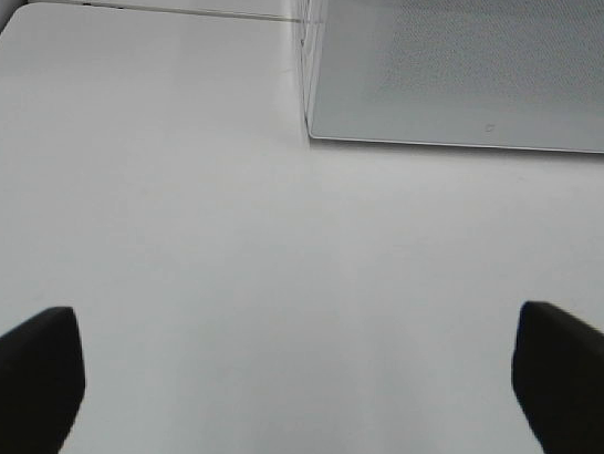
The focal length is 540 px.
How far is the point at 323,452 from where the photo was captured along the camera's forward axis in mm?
343

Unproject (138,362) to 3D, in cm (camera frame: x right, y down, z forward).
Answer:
(-10.8, 9.0, 36.9)

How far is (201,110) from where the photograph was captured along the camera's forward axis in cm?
54.7

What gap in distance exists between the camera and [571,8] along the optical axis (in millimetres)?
410

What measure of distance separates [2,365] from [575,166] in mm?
541

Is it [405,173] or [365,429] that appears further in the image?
[405,173]

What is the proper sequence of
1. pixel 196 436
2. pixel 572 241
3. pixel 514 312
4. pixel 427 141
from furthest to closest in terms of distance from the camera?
pixel 427 141, pixel 572 241, pixel 514 312, pixel 196 436

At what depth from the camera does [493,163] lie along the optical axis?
0.523 metres

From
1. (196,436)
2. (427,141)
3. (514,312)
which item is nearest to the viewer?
(196,436)

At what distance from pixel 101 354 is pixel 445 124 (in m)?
0.342

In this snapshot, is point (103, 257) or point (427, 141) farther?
point (427, 141)

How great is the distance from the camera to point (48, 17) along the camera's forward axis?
2.072 feet

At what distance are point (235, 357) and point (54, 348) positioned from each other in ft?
0.909

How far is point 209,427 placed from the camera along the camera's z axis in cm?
34.6

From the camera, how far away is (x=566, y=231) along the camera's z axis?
1.556 ft

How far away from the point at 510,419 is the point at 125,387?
251mm

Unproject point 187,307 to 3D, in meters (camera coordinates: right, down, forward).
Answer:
(-0.083, 0.058, 0.400)

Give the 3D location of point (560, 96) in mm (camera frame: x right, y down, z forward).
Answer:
(224, -113, 472)

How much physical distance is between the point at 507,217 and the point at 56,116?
427 millimetres

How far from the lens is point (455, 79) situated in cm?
45.8

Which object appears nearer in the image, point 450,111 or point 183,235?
point 183,235

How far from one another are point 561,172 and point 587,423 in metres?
0.475

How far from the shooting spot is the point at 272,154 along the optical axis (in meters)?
0.514
